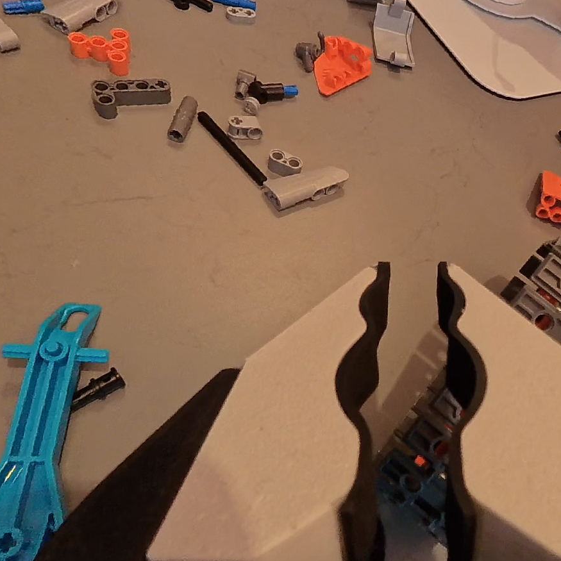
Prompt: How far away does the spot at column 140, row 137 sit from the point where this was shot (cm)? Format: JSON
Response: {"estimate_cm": 25.5}

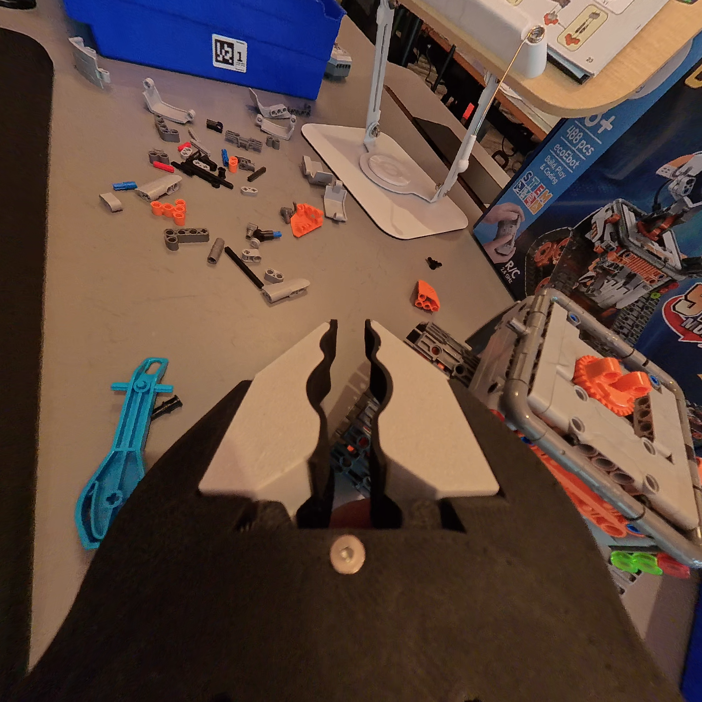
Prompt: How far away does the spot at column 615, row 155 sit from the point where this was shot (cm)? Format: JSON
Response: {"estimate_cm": 26.4}

